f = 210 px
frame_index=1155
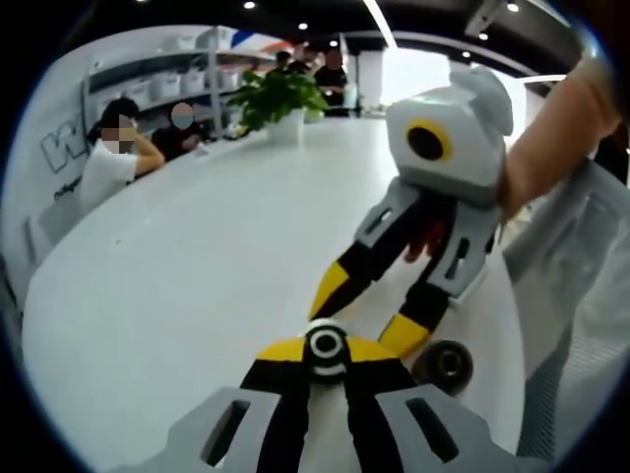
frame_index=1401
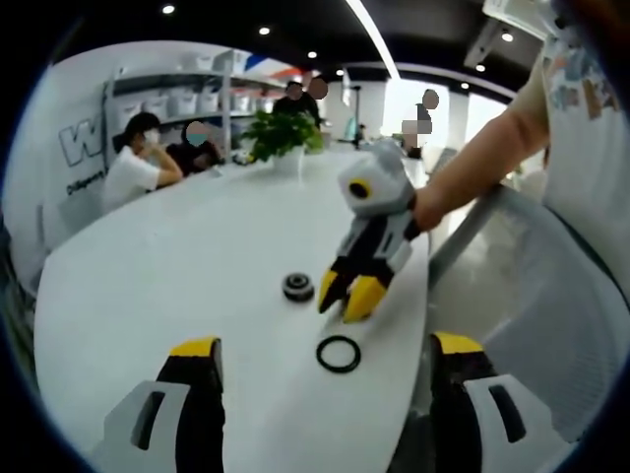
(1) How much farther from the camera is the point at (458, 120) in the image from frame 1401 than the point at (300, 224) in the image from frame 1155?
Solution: 131.0 in
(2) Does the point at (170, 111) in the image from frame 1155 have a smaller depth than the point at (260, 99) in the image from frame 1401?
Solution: yes
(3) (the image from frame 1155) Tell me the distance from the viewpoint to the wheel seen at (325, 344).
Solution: about 4.9 in
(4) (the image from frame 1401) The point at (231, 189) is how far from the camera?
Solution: about 28.1 in
